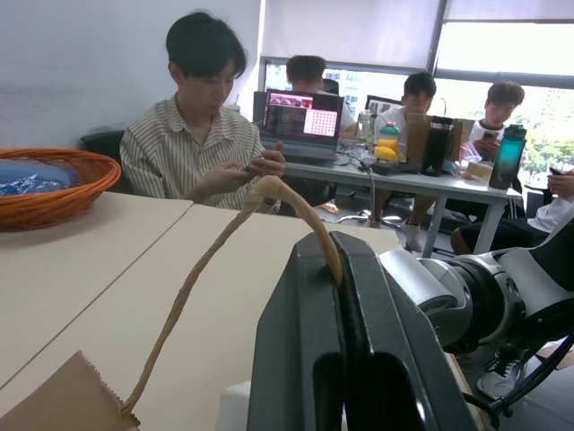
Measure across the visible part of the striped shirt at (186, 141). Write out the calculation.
True size ≈ 22.9 cm
Endpoints: (166, 100), (203, 176)
Apparent size = sqrt((203 - 166)^2 + (176 - 100)^2) = 85 px
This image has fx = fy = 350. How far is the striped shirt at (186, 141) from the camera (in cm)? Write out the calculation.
Distance = focal length * true size / apparent size = 350 * 22.9 / 85 = 94.3 cm
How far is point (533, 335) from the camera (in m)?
0.270
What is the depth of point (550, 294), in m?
0.260
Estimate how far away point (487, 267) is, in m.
0.278
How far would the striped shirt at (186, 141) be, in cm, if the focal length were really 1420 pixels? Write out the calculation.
Distance = focal length * true size / apparent size = 1420 * 22.9 / 85 = 382.6 cm
